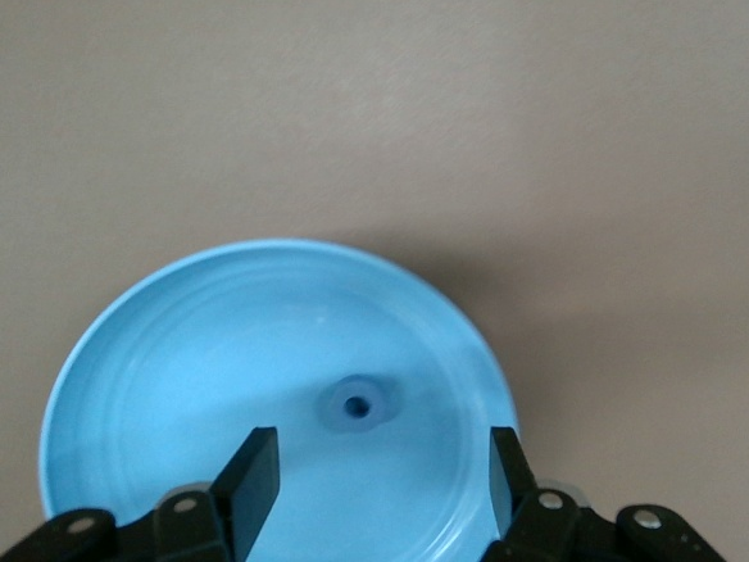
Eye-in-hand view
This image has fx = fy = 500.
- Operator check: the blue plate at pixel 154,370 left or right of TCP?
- left
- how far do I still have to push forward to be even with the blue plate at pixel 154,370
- ~51 mm
